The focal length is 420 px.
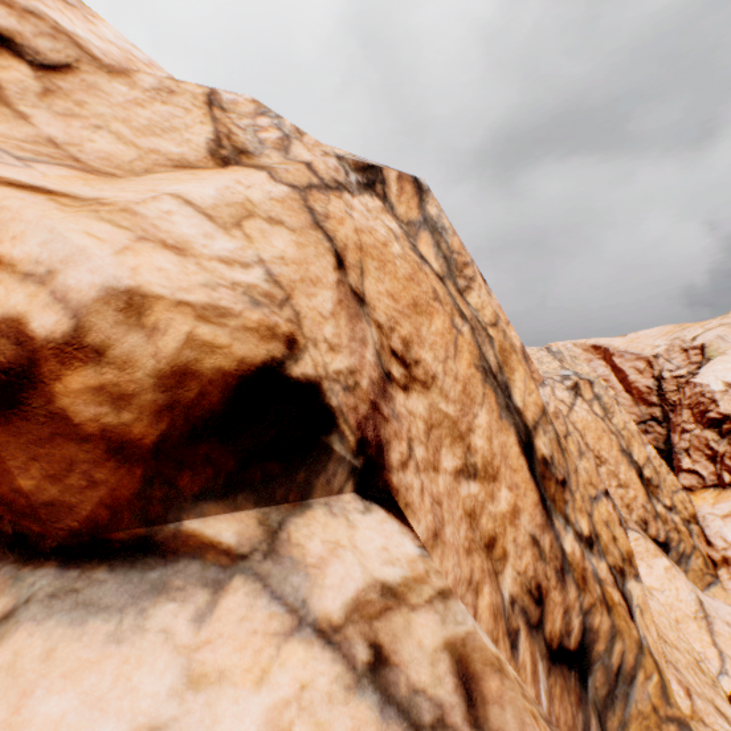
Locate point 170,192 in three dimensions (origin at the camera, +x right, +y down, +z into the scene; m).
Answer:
(-1.99, -1.76, 4.38)

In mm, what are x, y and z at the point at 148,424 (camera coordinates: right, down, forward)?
(-1661, 452, 3295)

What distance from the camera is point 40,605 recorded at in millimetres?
2858

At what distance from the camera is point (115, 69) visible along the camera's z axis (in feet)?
19.6

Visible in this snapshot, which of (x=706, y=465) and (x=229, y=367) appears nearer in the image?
(x=229, y=367)

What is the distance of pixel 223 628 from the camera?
2950 millimetres

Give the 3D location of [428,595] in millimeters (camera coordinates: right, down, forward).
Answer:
(513, 1863, 3421)

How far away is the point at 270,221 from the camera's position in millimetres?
5153

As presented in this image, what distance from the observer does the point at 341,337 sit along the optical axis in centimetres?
504

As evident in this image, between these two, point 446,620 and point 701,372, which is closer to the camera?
point 446,620

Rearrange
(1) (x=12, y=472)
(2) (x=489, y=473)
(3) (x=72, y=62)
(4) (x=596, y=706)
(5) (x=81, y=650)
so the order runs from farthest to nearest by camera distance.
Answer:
(4) (x=596, y=706)
(2) (x=489, y=473)
(3) (x=72, y=62)
(1) (x=12, y=472)
(5) (x=81, y=650)

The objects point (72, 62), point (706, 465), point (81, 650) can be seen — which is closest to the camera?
point (81, 650)

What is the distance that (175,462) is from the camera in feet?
11.3

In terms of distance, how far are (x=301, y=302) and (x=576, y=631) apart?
342 inches

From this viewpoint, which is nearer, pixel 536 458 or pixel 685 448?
pixel 536 458

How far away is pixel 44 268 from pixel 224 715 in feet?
10.7

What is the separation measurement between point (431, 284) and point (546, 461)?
491cm

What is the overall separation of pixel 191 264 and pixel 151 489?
1.96 metres

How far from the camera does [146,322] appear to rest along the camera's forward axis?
10.8 feet

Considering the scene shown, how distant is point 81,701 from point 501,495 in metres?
6.38

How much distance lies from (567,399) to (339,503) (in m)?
29.3

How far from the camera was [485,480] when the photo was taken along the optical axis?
7172 millimetres

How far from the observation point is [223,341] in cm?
354
